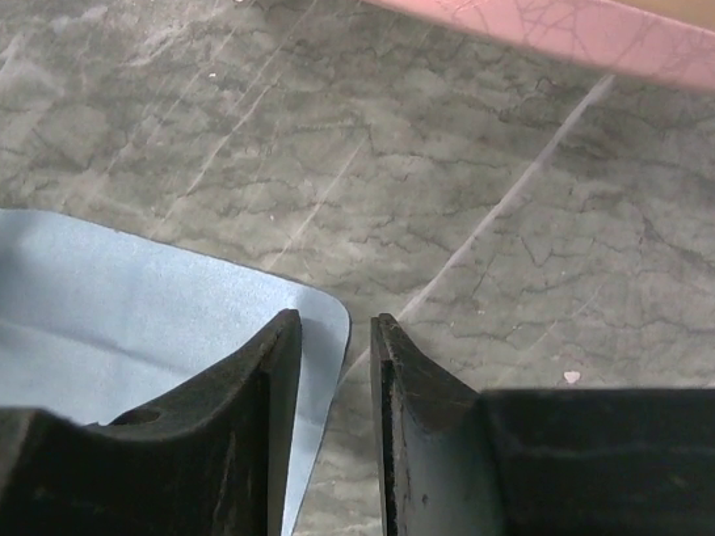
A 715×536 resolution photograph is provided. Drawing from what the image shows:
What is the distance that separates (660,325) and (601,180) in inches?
1.79

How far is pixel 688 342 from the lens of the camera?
0.148m

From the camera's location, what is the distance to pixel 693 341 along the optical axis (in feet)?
0.486

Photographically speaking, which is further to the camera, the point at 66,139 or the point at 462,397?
the point at 66,139

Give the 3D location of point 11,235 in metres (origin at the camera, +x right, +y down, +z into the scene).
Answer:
(-0.110, -0.010, 0.162)

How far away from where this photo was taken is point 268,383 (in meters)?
0.101

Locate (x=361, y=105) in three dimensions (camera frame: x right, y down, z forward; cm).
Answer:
(0.1, -4.8, 15.0)

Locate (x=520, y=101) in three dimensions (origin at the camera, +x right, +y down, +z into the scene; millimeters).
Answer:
(47, -48, 147)

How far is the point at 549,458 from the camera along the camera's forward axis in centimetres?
3.4

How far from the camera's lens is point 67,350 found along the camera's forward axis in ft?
0.534

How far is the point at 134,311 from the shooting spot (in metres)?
0.160

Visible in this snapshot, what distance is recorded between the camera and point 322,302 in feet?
0.510

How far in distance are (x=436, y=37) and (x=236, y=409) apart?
0.119 m

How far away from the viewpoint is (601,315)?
0.149 metres

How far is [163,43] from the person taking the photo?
154mm

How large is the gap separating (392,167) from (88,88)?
9.7 centimetres

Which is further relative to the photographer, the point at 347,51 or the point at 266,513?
the point at 347,51

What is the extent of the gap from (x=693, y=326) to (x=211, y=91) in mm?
157

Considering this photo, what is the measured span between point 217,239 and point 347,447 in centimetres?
7.5
